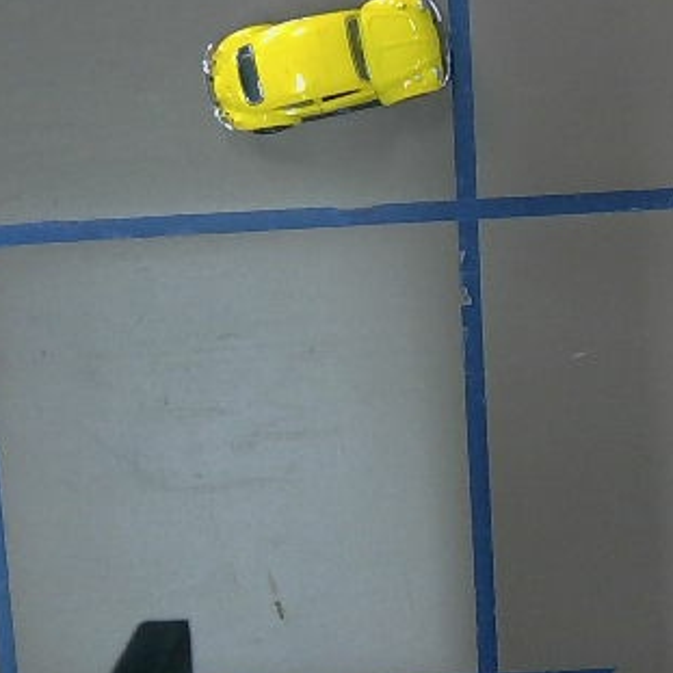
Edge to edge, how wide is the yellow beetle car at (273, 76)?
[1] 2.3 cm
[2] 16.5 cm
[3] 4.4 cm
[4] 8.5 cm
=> [3]
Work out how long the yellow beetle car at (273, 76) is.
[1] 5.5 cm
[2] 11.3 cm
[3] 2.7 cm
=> [2]
